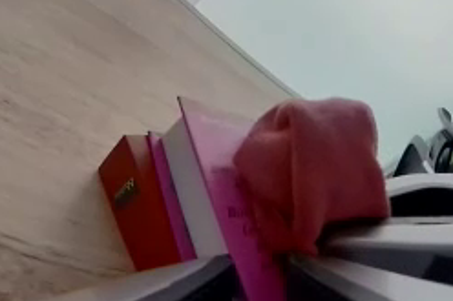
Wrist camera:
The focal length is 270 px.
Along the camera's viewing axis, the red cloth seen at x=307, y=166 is 10 cm out.
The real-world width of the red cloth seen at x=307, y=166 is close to 6 cm.
